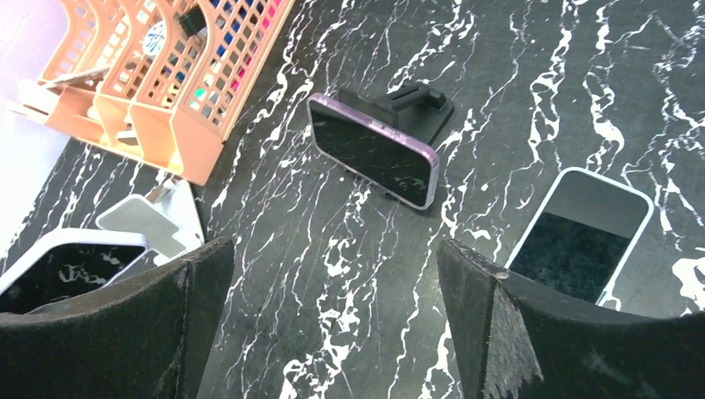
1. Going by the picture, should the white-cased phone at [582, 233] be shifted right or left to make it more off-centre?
Right.
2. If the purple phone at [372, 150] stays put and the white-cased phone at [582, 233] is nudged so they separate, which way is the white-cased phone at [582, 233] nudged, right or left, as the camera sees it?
Right.
